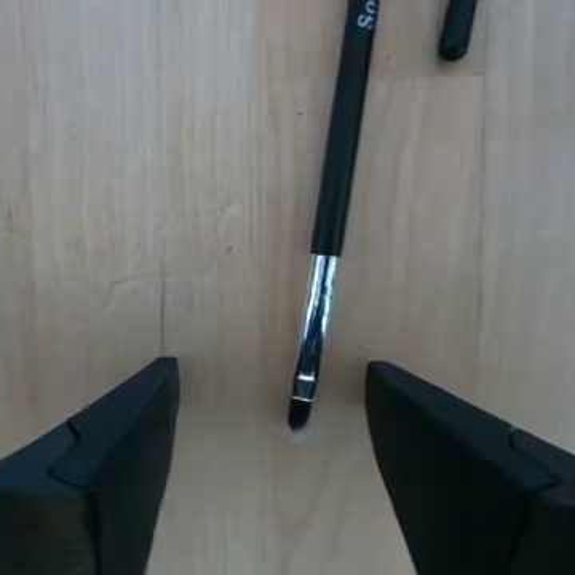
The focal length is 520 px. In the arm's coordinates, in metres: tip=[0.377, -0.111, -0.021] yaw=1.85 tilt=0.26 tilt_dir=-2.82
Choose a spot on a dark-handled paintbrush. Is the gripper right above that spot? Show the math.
Dark-handled paintbrush: pixel (329, 224)
Where the gripper would land: (269, 382)
Offset right in the picture ≈ 0.009 m
Offset up in the picture ≈ 0.033 m
Picture right, in the arm's axes = (cos(yaw), sin(yaw)) = (cos(1.85), sin(1.85)) = (-0.276, 0.961)
Picture up, in the arm's axes = (-sin(yaw), cos(yaw)) = (-0.961, -0.276)
Move = offset right × picture right + offset up × picture up = 0.009 × (-0.276, 0.961) + 0.033 × (-0.961, -0.276) = (-0.034, 0.000) m
Target = tip + move = (0.377, -0.111) + (-0.034, 0.000) = (0.343, -0.111) m
Distance to move = √((-0.034)² + 0.000²) = 0.034 m
Lined up (within 0.02 m)? 0.034 ≥ 0.02, so no
